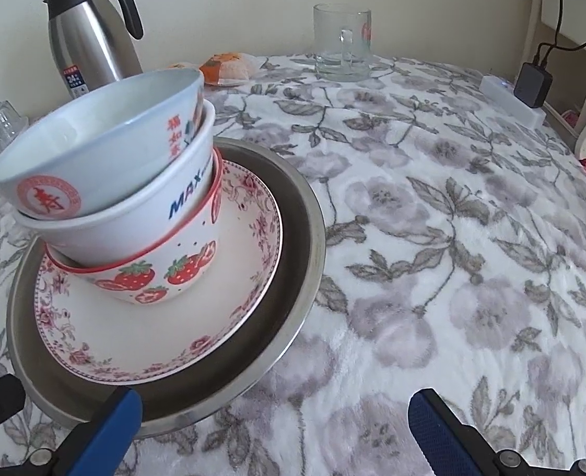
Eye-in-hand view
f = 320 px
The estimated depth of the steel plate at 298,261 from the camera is 6.8 in.
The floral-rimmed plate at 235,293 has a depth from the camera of 7.3 in.
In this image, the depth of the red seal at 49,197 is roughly 3.6 in.
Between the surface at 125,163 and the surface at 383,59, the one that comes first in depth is the surface at 125,163.
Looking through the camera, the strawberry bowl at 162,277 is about 6.0 in away.
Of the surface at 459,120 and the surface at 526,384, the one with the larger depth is the surface at 459,120.
